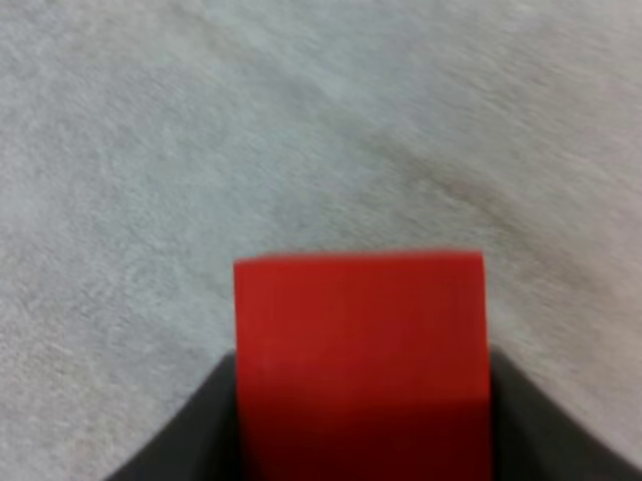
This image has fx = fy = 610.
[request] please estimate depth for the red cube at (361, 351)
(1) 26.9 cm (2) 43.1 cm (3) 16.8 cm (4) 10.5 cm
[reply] (4) 10.5 cm
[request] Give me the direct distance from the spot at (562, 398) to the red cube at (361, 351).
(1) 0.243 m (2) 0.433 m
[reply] (1) 0.243 m
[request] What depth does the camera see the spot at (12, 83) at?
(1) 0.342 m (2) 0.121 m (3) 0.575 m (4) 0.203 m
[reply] (1) 0.342 m
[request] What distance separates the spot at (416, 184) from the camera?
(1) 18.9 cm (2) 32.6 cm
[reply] (2) 32.6 cm
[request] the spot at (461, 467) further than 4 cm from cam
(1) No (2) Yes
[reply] (2) Yes
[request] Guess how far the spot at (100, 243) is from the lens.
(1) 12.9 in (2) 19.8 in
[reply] (1) 12.9 in
